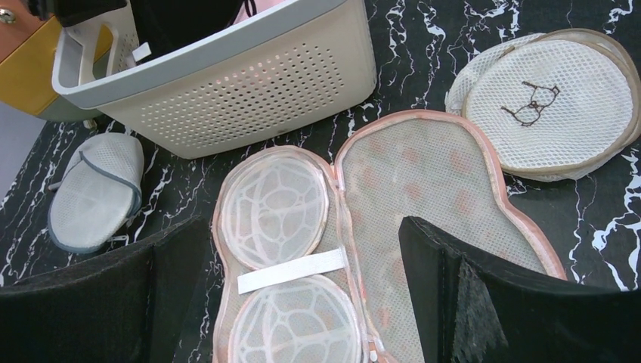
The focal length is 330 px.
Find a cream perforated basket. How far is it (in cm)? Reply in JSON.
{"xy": [272, 75], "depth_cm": 36.1}
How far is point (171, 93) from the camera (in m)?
0.359
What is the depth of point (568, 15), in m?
0.410
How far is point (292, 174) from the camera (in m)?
0.426
